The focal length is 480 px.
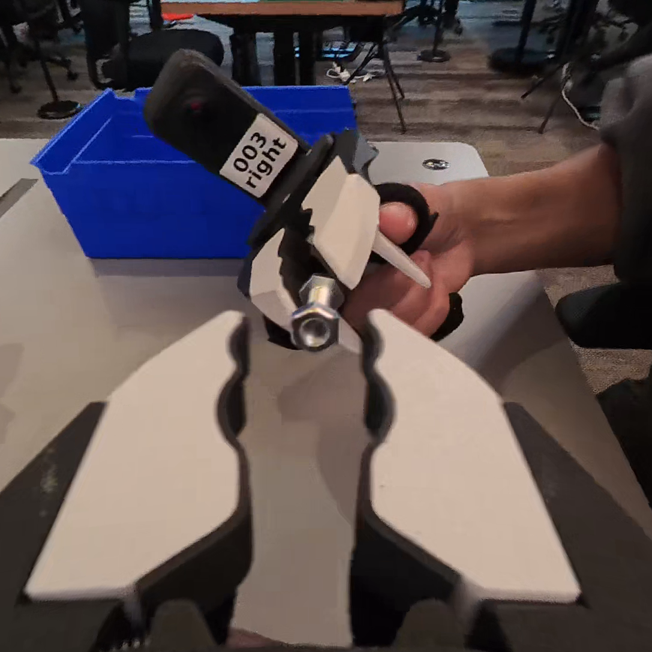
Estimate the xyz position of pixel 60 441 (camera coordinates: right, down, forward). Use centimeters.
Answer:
(-4.6, 2.0, 8.1)

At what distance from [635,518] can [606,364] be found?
4.070 ft

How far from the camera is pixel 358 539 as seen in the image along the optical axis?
0.244ft

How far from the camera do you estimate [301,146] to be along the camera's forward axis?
0.285 metres

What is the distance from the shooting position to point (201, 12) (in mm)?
1557

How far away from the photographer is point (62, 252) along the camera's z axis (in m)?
0.494

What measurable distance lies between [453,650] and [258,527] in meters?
0.243

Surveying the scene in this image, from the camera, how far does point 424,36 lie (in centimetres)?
424.8

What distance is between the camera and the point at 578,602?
0.196 ft

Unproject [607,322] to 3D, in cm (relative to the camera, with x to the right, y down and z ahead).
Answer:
(25.5, -0.1, 45.2)

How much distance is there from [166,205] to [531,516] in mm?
430

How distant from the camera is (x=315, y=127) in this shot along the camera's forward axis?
593 millimetres

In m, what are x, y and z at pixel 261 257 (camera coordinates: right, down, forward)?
(-0.033, -0.033, 0.237)

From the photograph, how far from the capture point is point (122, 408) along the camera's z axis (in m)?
0.089

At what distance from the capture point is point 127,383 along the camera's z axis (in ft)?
0.314
